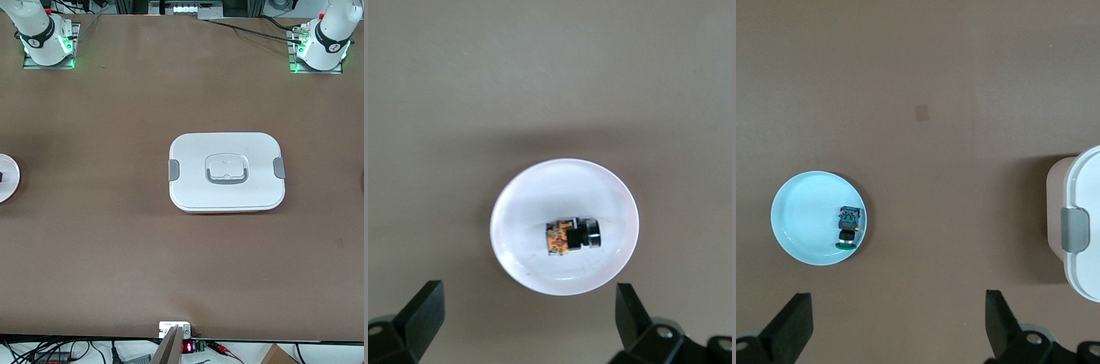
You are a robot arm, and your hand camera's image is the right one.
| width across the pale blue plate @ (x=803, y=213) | 18.3 cm |
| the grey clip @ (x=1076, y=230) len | 6.5 cm |
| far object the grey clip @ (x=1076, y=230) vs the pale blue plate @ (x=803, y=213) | the pale blue plate |
